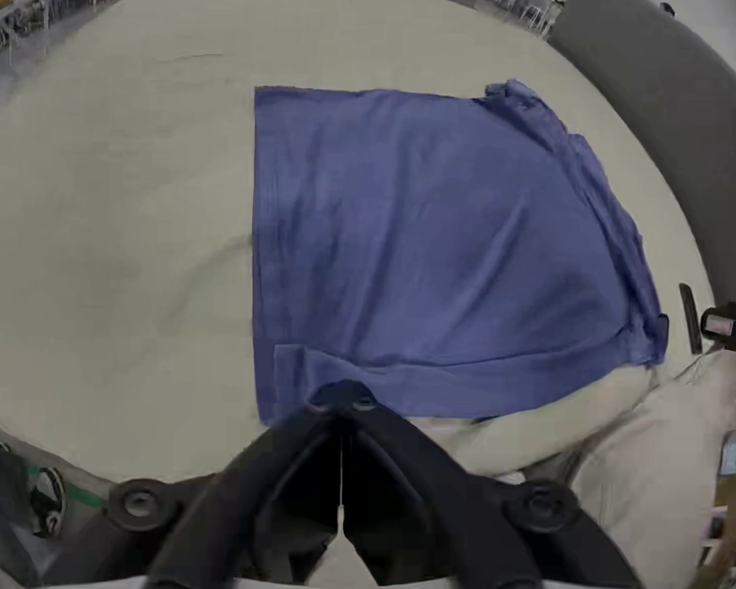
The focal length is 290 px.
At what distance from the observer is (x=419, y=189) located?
11.28 inches

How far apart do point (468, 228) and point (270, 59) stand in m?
0.411

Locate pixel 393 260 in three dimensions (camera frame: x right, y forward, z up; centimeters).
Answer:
(2.3, 25.6, 3.0)

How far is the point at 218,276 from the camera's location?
0.222m

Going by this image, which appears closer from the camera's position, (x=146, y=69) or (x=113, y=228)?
(x=113, y=228)

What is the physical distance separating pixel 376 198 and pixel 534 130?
0.305m

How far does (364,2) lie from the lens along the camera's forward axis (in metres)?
0.548

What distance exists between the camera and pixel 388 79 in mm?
377

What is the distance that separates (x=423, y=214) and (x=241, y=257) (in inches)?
7.10

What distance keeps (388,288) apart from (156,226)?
0.227m

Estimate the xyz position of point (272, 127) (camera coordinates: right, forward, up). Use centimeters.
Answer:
(-10.7, 28.0, 19.0)

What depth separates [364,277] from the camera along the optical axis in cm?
24.8

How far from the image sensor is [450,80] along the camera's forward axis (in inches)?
16.61

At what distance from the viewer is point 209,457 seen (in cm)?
17.9

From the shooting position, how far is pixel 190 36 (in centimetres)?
34.7

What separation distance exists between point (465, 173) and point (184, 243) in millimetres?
308

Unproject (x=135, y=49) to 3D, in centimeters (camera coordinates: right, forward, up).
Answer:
(-47.8, 30.9, 49.8)

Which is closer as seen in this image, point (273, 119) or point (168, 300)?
point (168, 300)

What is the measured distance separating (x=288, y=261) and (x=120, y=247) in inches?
6.70

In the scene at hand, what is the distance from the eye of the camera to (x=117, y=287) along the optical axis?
19.4cm
